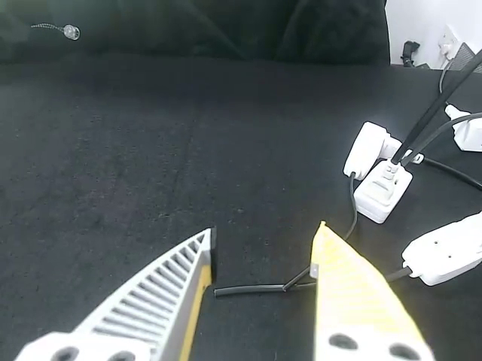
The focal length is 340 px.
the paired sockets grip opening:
30 mm
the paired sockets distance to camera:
255 mm
